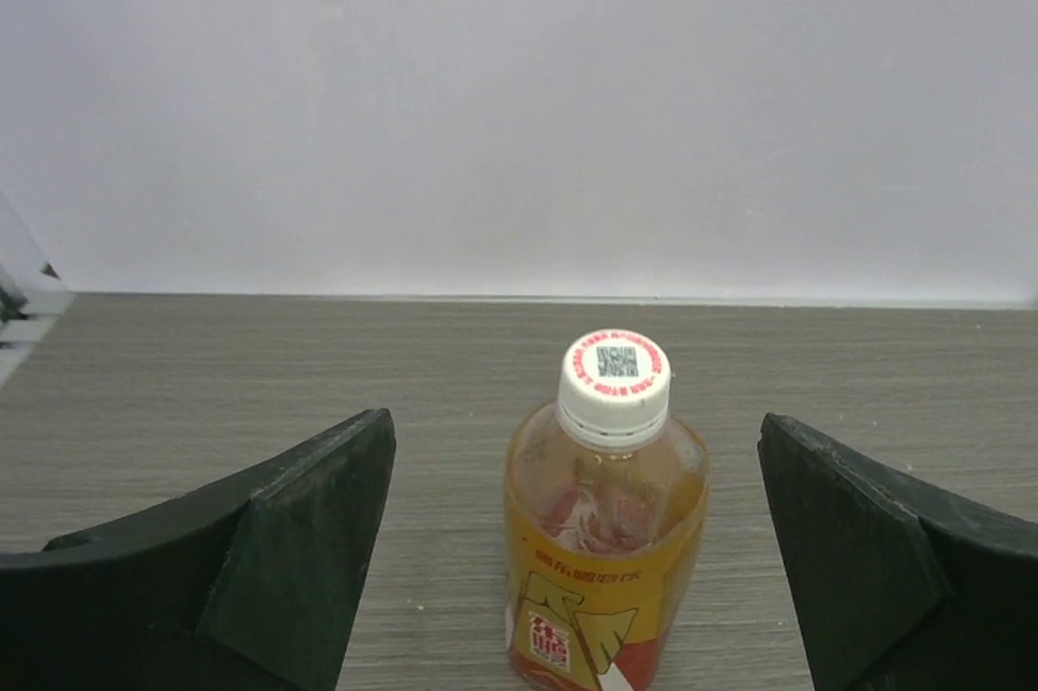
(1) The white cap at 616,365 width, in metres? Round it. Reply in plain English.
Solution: A gripper closing on the white cap at 616,365 needs an opening of about 0.03 metres.
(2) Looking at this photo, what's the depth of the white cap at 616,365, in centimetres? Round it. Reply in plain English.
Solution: The white cap at 616,365 lies at roughly 17 centimetres from the camera.
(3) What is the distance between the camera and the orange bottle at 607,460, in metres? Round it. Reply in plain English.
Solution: The distance between the lens and the orange bottle at 607,460 is 0.17 metres.
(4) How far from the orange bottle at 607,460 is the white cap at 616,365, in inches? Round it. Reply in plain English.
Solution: The vector from the white cap at 616,365 to the orange bottle at 607,460 has a length of 1 inch.
